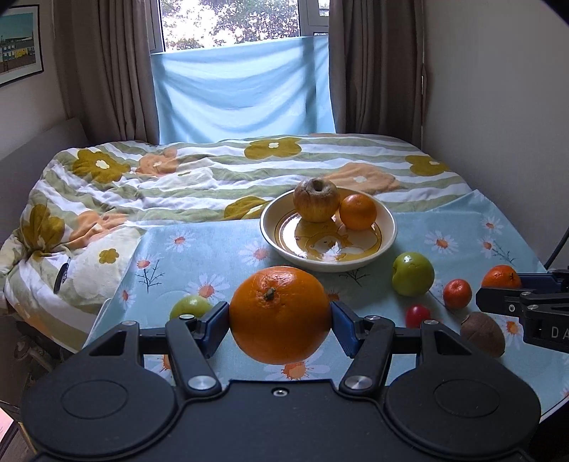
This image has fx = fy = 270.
Does the brown kiwi @ (x=482, y=334) sit beyond the 40 cm mark from the camera? Write 1 for yes and 0 for no.
0
Depth reading at the smaller green apple @ (x=190, y=305)?
25.7 cm
For this image, is the camera closer to the flowered quilt @ (x=177, y=177) or not, when compared with the wrinkled yellow apple @ (x=316, y=198)? Write 1 for yes and 0 for no.
0
Range to the daisy cloth @ (x=221, y=248)?
39.7 cm
How far back from the red tomato @ (x=417, y=316) is point (x=174, y=197) along the optical axis?
67.5 cm
Next, the distance between the red tomato @ (x=417, y=316) and the flowered quilt @ (x=177, y=177).
103.6 cm
